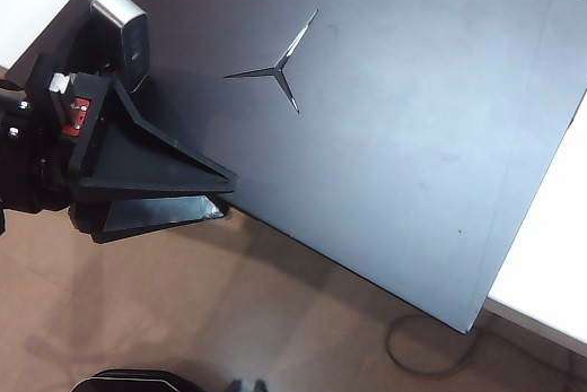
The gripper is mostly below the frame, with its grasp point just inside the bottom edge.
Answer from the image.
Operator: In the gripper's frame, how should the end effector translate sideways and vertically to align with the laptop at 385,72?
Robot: 0.065 meters to the right, 0.035 meters down
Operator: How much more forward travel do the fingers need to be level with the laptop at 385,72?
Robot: 0.267 meters
